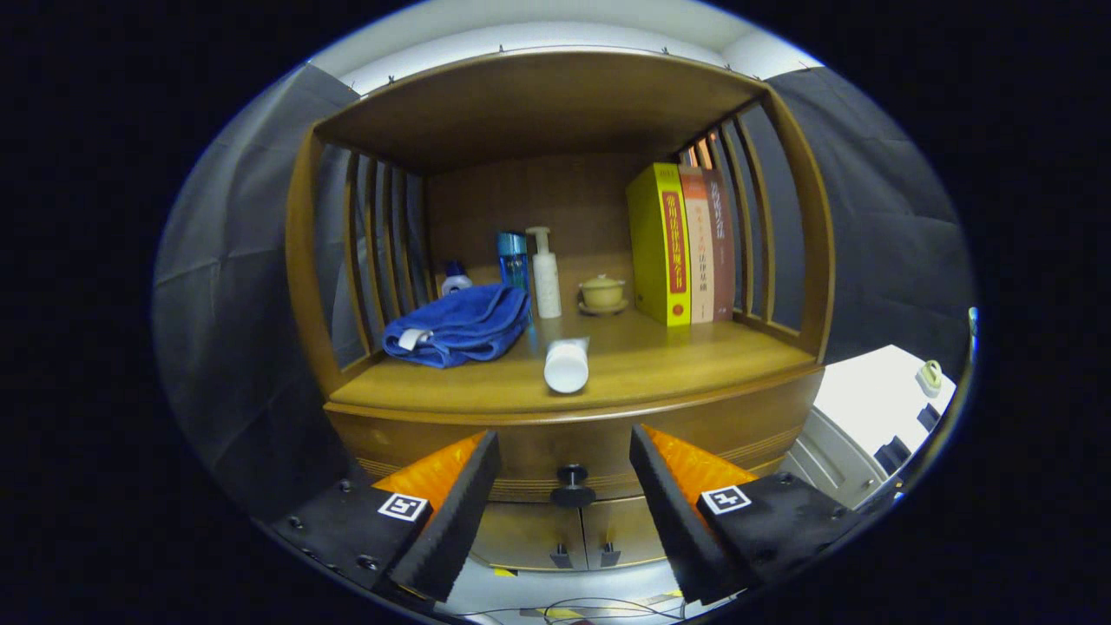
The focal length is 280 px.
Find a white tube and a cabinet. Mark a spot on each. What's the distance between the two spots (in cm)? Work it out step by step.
White tube: at (567, 365), depth ≈ 23.9 cm
Cabinet: at (781, 416), depth ≈ 22.7 cm
Difference in the image plane ≈ 24.7 cm
Depth difference = 23.9 - 22.7 = 1.2 cm
Total distance = √(difference in the image plane² + depth difference²) = √(24.7² + 1.2²) = 24.7 cm
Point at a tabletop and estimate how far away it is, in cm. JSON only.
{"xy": [694, 361], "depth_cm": 28.2}
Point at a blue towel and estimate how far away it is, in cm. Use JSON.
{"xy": [460, 325], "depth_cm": 33.4}
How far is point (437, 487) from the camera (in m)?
0.084
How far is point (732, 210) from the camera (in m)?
0.357
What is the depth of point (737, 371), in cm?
24.4
